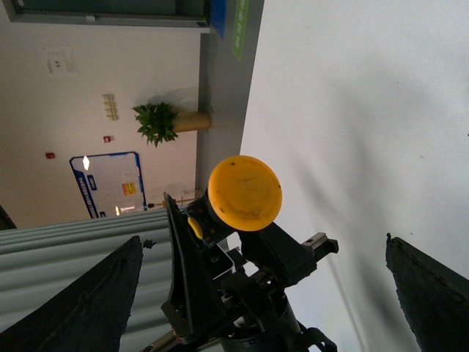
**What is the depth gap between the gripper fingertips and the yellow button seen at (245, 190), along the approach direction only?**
Ignoring sideways offset, the yellow button seen at (245, 190) is ahead of the fingertips along the gripper's axis by 0.042 meters.

